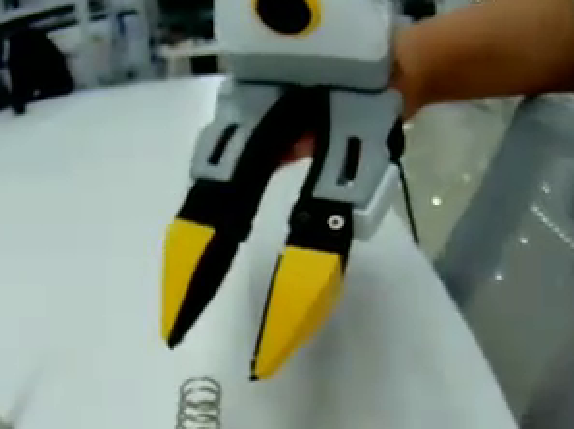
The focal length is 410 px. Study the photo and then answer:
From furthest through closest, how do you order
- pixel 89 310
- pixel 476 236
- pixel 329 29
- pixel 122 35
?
pixel 122 35 > pixel 476 236 > pixel 89 310 > pixel 329 29

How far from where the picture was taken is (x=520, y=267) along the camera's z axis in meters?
0.248

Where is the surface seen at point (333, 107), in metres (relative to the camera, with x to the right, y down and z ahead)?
(0.022, -0.047, 0.178)

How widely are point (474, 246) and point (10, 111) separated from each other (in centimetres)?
158.7

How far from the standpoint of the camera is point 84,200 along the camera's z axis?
42.1 cm

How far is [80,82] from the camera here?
6.869 feet

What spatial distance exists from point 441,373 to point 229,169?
0.162 metres

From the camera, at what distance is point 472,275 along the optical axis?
0.281 m

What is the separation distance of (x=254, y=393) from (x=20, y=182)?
48.3 cm

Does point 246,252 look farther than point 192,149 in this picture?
No

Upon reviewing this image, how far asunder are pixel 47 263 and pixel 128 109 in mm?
745

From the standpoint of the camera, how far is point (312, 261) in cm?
14.2

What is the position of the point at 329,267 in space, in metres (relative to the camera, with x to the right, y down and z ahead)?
(0.015, 0.018, 0.140)

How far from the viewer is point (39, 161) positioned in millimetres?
585

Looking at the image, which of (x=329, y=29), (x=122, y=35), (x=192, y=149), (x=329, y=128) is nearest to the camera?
(x=329, y=29)

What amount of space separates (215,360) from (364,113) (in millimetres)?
151

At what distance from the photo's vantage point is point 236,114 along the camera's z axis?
0.186 metres

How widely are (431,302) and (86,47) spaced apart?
2.295 meters

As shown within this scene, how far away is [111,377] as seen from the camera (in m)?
0.195

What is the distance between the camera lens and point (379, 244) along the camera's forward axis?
34.3cm

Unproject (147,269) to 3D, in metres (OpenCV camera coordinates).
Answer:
(-0.105, 0.041, 0.295)

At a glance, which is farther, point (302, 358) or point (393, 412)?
point (302, 358)

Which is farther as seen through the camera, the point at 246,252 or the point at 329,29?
the point at 246,252
